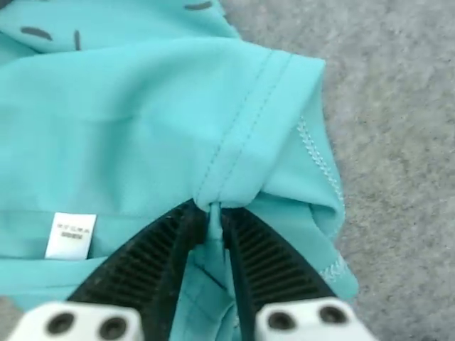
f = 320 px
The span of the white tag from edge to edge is 1.7 cm.
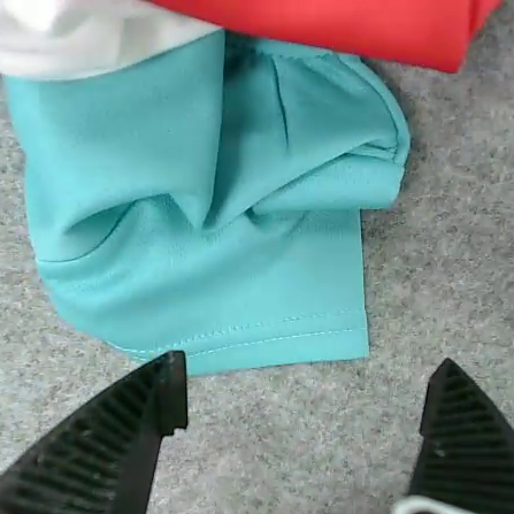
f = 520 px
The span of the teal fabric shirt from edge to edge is 10.7 cm.
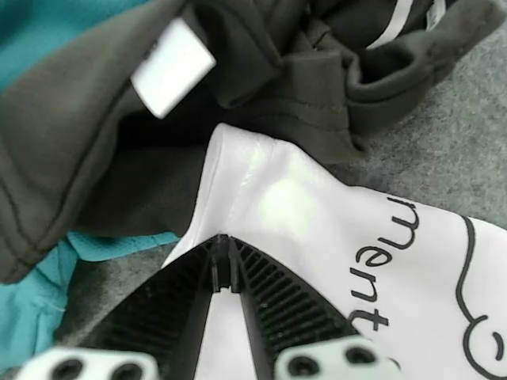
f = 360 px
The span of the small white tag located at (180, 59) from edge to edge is 1.6 cm.
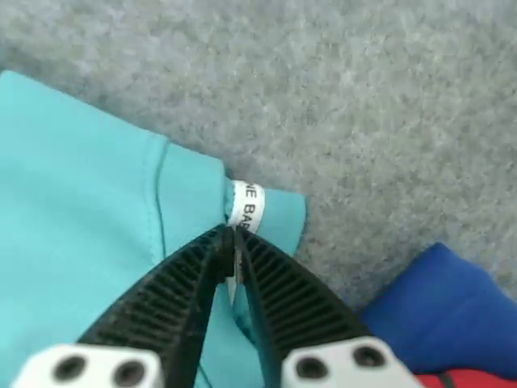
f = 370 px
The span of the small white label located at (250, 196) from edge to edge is 1.0 cm.
